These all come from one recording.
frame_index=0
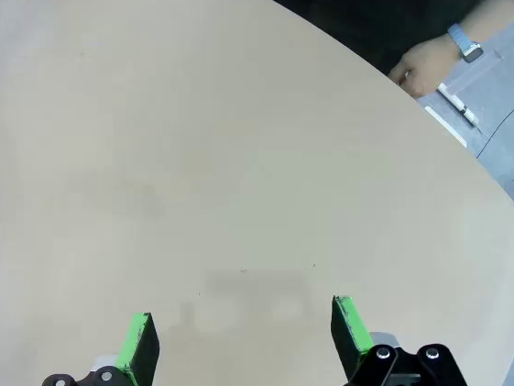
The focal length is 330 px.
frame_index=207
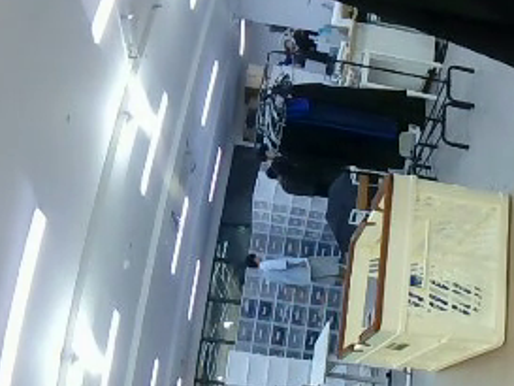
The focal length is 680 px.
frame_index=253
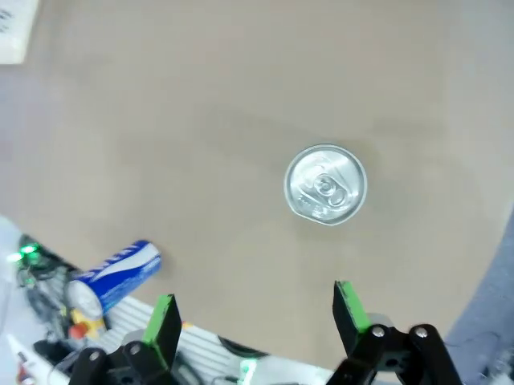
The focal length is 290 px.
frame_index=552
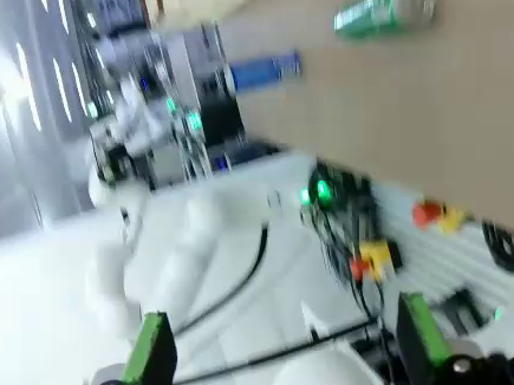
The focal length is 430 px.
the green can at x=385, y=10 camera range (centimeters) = 38.0
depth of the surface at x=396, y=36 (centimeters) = 45.8
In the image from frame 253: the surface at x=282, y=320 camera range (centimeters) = 36.7
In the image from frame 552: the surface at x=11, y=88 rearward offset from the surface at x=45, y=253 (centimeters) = 167.5
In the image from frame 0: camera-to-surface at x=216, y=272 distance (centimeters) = 26.1
